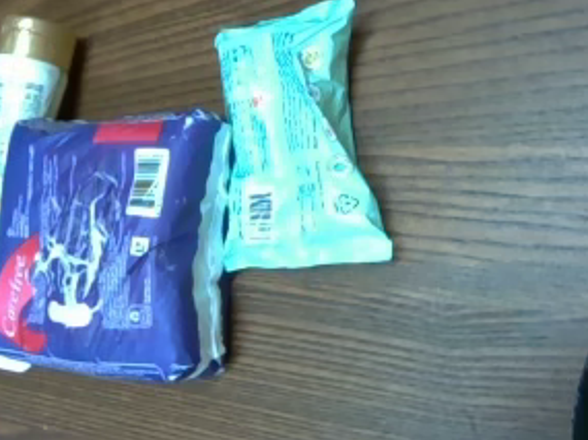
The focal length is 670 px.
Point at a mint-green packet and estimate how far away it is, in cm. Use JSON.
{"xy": [306, 220], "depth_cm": 31.9}
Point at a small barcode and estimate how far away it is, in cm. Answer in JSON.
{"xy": [151, 158], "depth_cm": 32.2}
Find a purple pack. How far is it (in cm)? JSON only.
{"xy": [104, 308], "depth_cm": 31.5}
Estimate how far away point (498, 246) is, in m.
0.300
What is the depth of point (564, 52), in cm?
30.3
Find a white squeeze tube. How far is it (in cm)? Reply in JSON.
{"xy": [36, 44], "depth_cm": 40.0}
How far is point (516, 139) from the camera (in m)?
0.305
